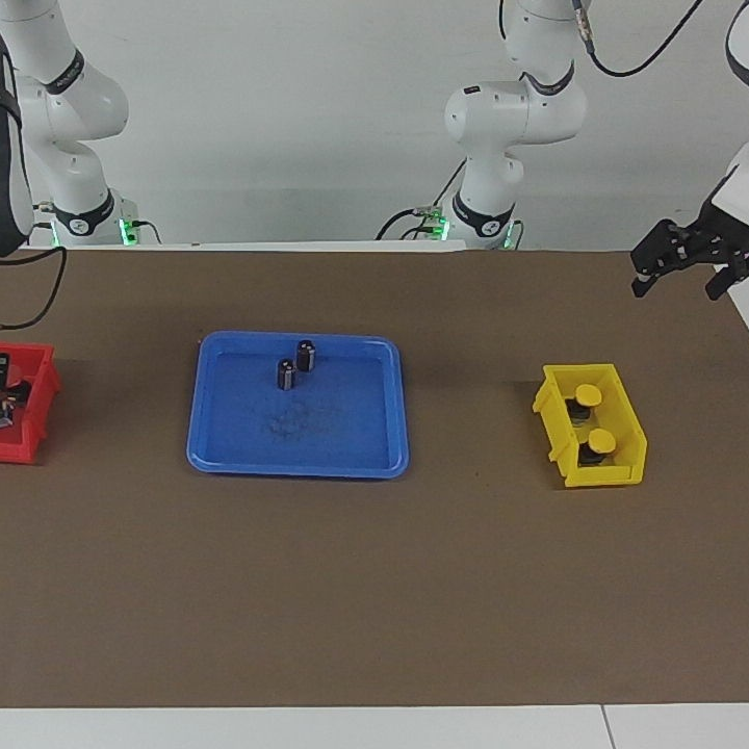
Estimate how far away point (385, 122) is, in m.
1.727
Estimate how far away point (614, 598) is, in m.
0.865
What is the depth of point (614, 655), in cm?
82.1
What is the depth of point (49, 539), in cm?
90.1
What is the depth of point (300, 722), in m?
0.773
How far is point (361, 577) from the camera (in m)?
0.880
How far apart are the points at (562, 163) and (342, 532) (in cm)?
144.8
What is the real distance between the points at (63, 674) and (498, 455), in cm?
68.8
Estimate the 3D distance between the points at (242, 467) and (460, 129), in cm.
71.2
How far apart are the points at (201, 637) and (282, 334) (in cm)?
49.7
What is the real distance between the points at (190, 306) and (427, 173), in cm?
102.6
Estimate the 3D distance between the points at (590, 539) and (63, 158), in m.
1.091
